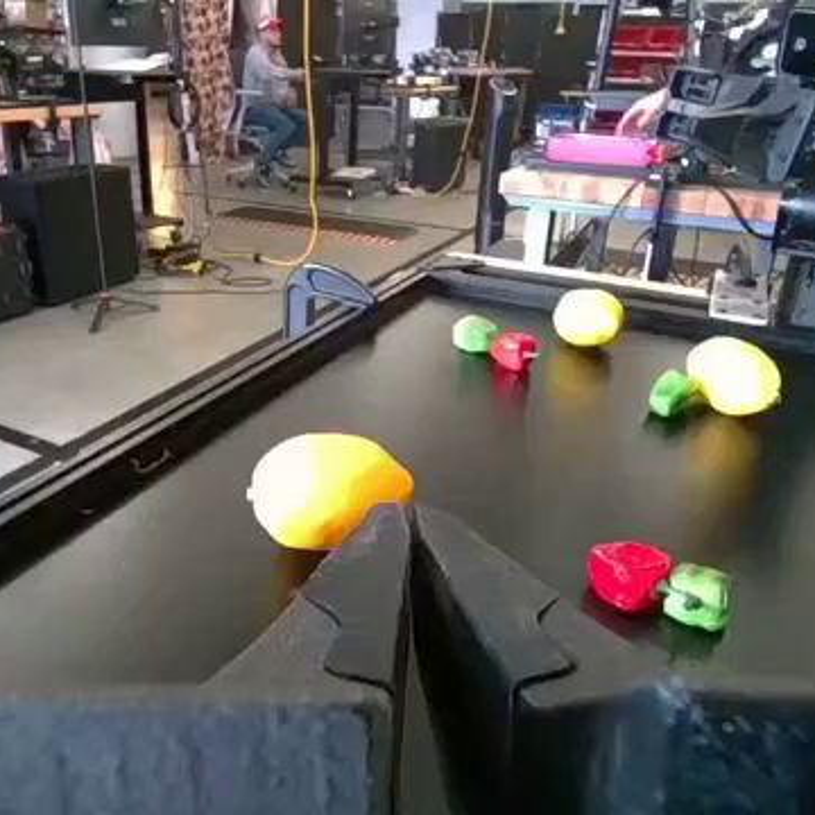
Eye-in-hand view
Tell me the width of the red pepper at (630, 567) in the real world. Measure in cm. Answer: 3.3 centimeters
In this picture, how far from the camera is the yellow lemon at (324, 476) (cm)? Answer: 34.4 centimeters
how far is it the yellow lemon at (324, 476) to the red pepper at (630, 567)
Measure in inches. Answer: 5.7 inches
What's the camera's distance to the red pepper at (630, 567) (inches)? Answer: 13.0 inches
